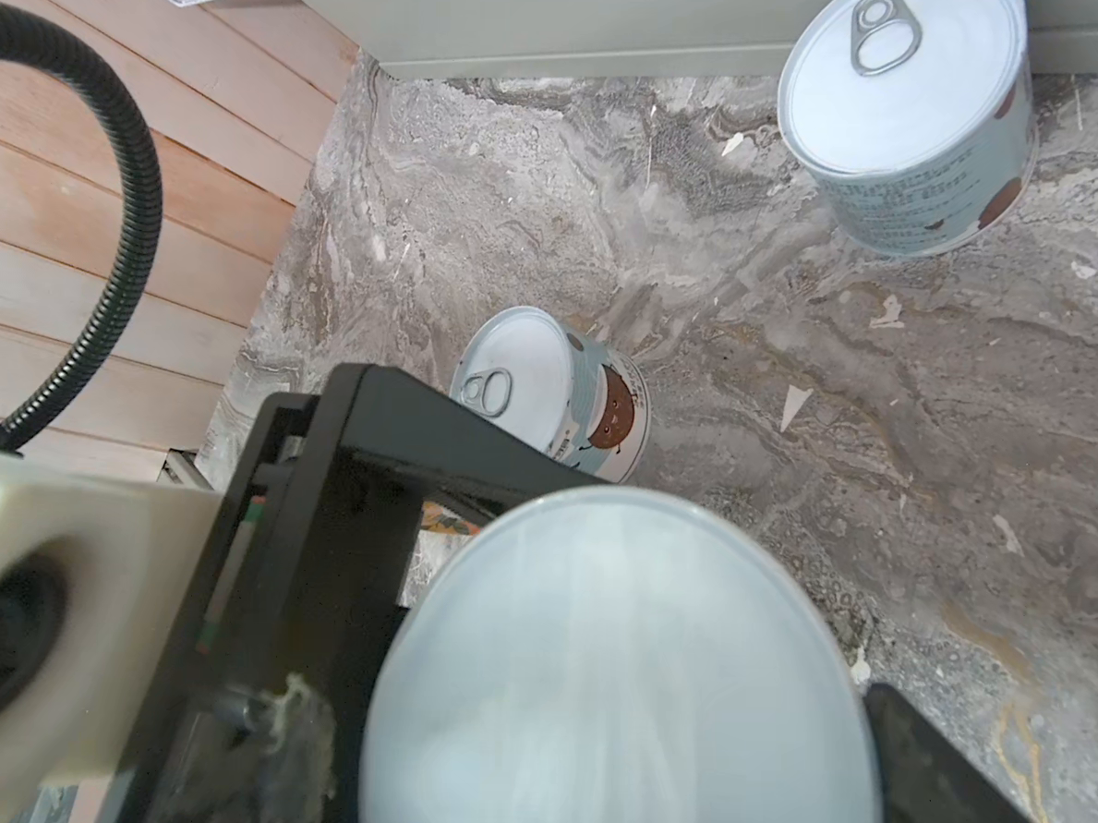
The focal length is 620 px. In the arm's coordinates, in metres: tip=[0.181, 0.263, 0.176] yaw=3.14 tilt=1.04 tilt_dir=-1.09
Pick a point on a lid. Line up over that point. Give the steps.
Lid: pixel (614, 718)
Spot straight below the gripper: (578, 721)
Offset right in the picture ≈ 0.009 m
Offset up in the picture ≈ 0.001 m
Picture right, in the arm's axes = (cos(yaw), sin(yaw)) = (cos(3.14), sin(3.14)) = (-1.000, 0.002)
Picture up, in the arm's axes = (-sin(yaw), cos(yaw)) = (-0.002, -1.000)
Move = offset right · picture right + offset up · picture up = 0.009 · (-1.000, 0.002) + 0.001 · (-0.002, -1.000) = (-0.009, -0.001) m
Goal = tip + move = (0.181, 0.263) + (-0.009, -0.001) = (0.172, 0.262) m
Distance to move = √((-0.009)² + (-0.001)²) = 0.009 m
Already lined up (within 0.02 m)? 0.009 < 0.02, so yes
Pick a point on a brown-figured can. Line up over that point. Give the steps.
Brown-figured can: pixel (566, 391)
Spot straight below the gripper: (578, 721)
Offset right in the picture ≈ -0.084 m
Offset up in the picture ≈ 0.100 m
Picture right, in the arm's axes = (cos(yaw), sin(yaw)) = (cos(3.14), sin(3.14)) = (-1.000, 0.002)
Picture up, in the arm's axes = (-sin(yaw), cos(yaw)) = (-0.002, -1.000)
Move = offset right · picture right + offset up · picture up = -0.084 · (-1.000, 0.002) + 0.100 · (-0.002, -1.000) = (0.084, -0.100) m
Goal = tip + move = (0.181, 0.263) + (0.084, -0.100) = (0.265, 0.163) m
Distance to move = √(0.084² + (-0.100)²) = 0.131 m
Already lined up (within 0.02 m)? 0.131 ≥ 0.02, so no
